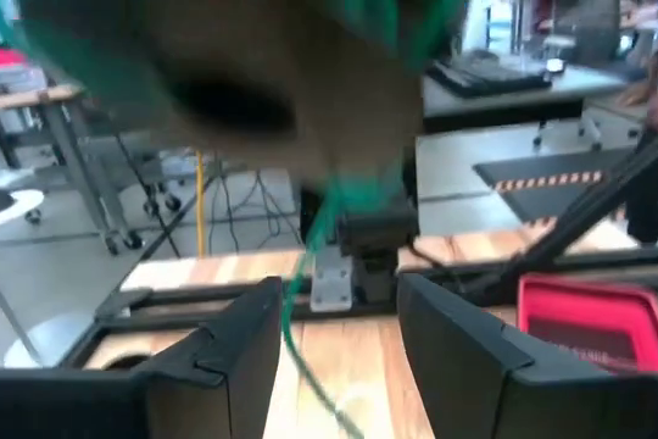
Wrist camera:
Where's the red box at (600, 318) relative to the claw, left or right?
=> right
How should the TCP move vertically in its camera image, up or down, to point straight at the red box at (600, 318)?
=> down
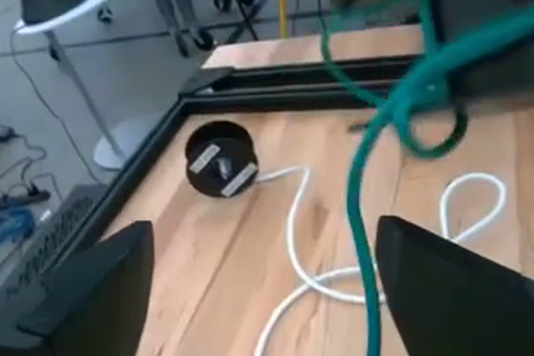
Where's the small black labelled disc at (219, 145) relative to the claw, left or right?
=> left
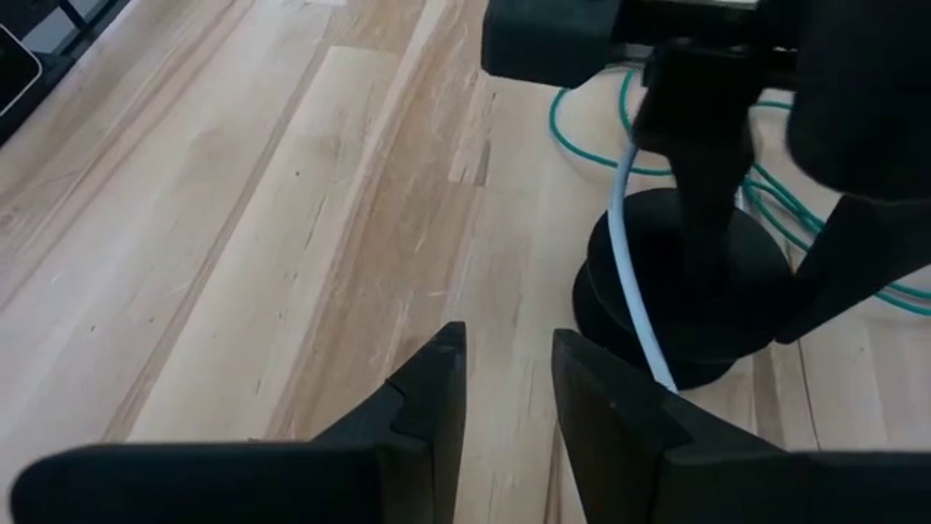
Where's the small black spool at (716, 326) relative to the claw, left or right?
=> right
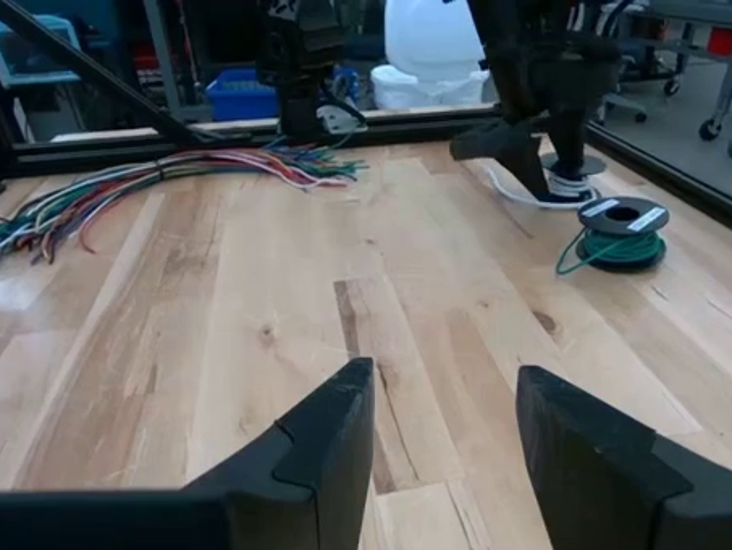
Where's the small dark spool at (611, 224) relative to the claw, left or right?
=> right
